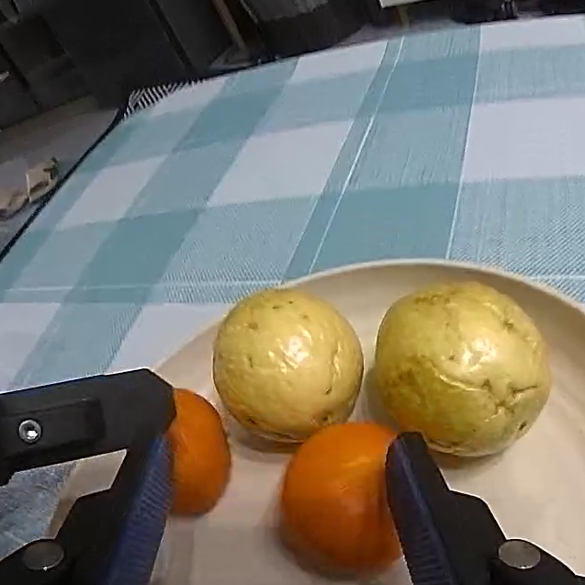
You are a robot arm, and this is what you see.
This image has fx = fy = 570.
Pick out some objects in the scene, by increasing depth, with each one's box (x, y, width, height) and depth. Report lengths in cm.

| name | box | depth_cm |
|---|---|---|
| orange fruit | [280, 422, 120, 152] | 13.5 |
| orange fruit | [168, 388, 63, 127] | 16.7 |

